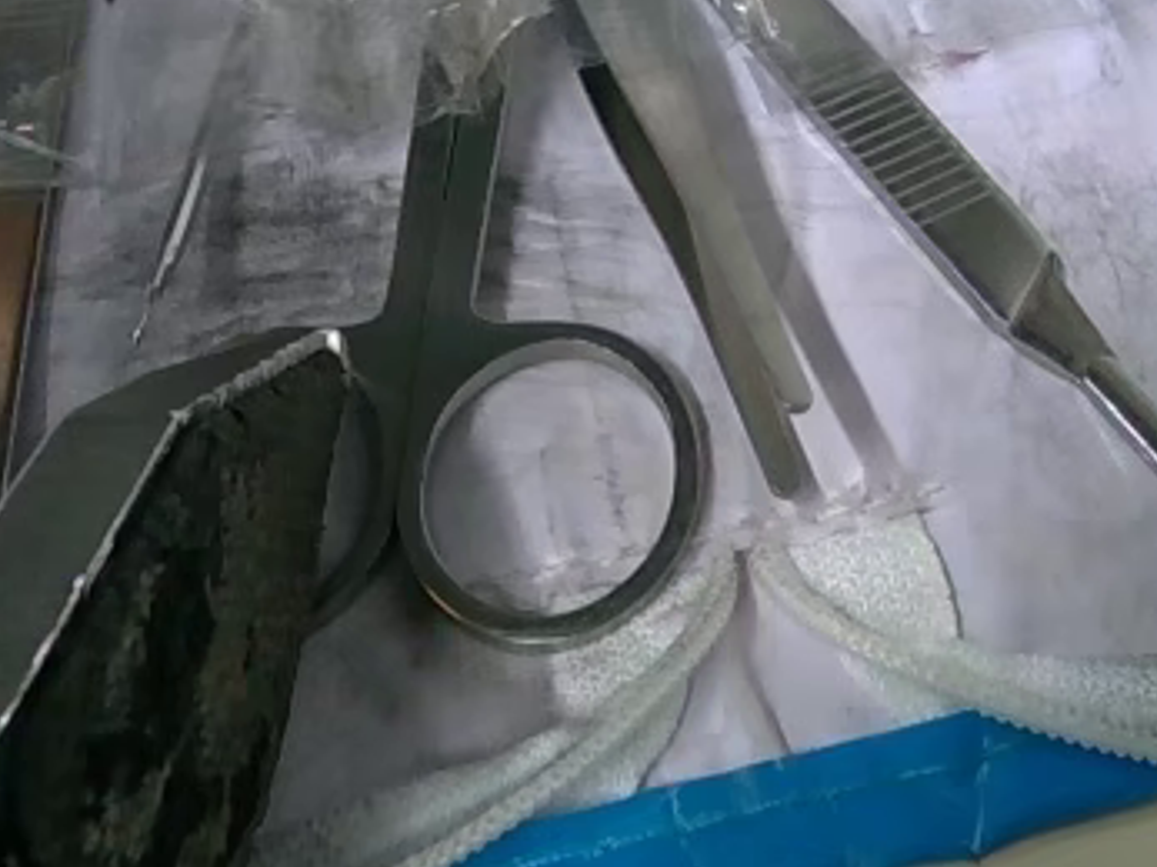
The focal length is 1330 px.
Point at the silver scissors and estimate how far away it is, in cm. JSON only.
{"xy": [425, 355], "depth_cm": 10.6}
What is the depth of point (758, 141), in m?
0.123
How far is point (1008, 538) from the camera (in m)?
0.097
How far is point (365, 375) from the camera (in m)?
0.105
